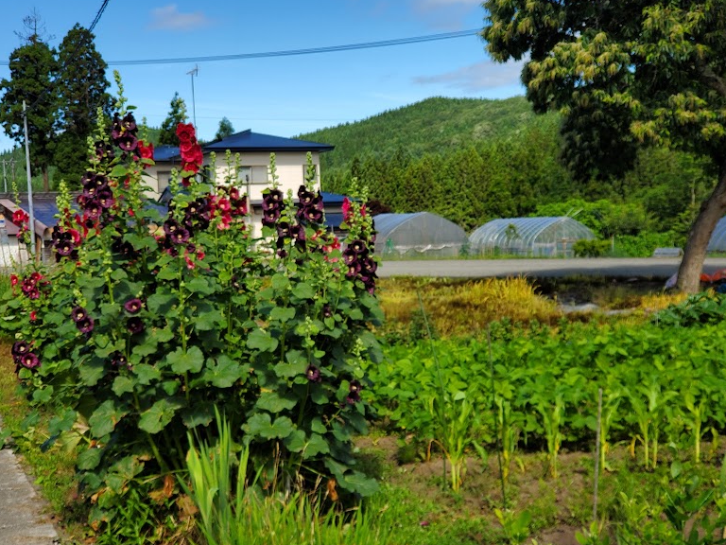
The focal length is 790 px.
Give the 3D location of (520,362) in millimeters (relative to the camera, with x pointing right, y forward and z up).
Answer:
(1320, 6588, -757)

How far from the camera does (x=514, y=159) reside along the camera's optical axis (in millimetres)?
68897

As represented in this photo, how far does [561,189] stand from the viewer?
66.0 meters

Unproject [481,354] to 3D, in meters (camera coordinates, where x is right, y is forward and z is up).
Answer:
(1.01, 6.70, -0.70)

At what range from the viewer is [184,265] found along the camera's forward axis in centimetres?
411

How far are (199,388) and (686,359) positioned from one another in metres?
4.00

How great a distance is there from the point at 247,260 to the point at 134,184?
0.76 metres

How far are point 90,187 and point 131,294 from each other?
0.76 metres

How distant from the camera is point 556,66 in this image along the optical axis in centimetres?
1574

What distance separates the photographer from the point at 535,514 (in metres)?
4.46

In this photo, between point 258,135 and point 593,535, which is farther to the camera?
point 258,135

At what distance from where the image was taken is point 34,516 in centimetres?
485

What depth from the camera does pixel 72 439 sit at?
4.72m

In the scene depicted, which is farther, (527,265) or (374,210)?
(527,265)

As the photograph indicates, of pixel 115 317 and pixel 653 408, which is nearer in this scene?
pixel 115 317

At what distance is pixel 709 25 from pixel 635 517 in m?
14.7

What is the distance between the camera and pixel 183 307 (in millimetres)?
4016

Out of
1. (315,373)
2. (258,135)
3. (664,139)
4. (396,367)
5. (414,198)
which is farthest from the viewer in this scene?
(414,198)

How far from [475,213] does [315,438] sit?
66683 millimetres

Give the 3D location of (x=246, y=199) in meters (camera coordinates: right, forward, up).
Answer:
(-0.71, 4.78, 0.45)

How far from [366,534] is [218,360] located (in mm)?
1142

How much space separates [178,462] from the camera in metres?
4.33

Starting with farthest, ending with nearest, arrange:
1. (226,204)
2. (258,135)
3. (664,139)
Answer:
(258,135)
(664,139)
(226,204)
